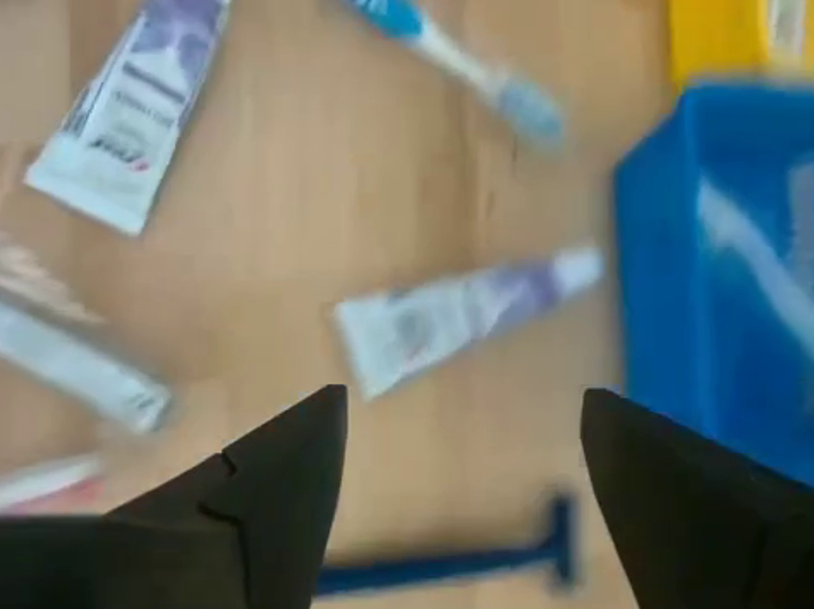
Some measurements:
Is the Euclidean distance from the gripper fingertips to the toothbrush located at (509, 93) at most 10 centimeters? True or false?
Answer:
False.
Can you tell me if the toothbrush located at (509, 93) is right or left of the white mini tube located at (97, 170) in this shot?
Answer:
Right.
